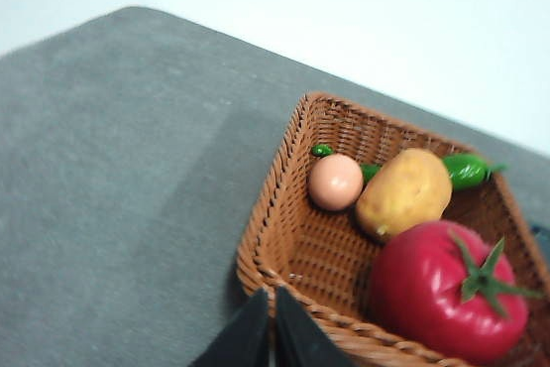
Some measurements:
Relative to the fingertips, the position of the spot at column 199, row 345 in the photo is lower.
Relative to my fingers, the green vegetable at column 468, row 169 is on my right.
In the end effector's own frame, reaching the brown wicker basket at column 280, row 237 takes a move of 4 mm right, 53 mm down and 146 mm forward.
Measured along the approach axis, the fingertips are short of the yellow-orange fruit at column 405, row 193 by 194 mm.
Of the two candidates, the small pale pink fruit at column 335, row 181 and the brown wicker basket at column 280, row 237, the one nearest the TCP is the brown wicker basket.
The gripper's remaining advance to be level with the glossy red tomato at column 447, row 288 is 96 mm.
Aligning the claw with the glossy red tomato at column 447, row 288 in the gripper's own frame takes 90 mm right and 57 mm down.
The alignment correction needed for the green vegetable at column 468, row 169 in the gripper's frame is 172 mm right and 49 mm down.
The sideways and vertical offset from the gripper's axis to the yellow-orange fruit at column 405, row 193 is 94 mm right and 42 mm down.
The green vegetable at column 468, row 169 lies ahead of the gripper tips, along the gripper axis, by 277 mm.
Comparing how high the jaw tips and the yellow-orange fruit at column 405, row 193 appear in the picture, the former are lower.
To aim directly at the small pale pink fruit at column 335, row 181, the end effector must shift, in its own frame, down.
